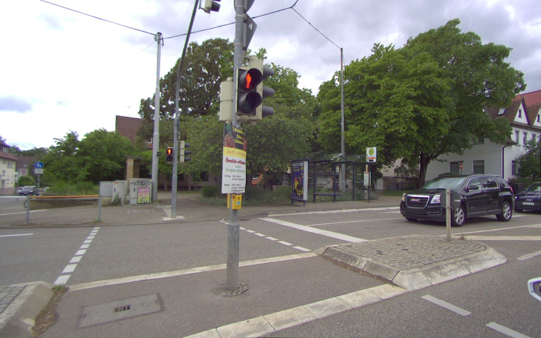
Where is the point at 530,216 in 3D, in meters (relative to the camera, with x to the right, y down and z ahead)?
(9.84, 1.67, 10.57)

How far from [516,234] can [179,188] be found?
25.7m

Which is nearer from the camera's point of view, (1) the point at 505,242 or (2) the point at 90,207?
(1) the point at 505,242

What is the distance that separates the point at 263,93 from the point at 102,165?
24474 mm

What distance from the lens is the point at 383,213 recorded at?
38.5 feet

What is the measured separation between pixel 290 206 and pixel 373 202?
521cm

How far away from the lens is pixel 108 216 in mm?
11041

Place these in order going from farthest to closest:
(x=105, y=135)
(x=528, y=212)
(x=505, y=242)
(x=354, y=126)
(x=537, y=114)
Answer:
(x=537, y=114)
(x=105, y=135)
(x=354, y=126)
(x=528, y=212)
(x=505, y=242)

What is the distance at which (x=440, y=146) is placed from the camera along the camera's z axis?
1123 inches

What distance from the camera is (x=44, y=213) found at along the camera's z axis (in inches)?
466

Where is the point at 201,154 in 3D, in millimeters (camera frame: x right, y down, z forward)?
(-3709, -811, 14479)

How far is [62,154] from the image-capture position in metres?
23.6

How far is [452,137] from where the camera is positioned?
909 inches

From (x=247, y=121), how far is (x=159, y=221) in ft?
26.2

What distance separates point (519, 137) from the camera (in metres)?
30.4

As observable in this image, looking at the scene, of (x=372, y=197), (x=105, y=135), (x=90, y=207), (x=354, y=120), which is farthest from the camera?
(x=105, y=135)

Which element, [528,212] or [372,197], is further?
[372,197]

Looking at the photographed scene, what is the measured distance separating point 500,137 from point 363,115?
561 inches

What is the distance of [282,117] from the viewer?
13.6 m

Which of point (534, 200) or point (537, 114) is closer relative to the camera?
point (534, 200)

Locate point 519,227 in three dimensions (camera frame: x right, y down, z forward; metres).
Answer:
(7.11, 1.57, 7.99)

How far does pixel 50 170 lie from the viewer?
21.4 m

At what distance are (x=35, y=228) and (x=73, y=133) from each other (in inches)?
655
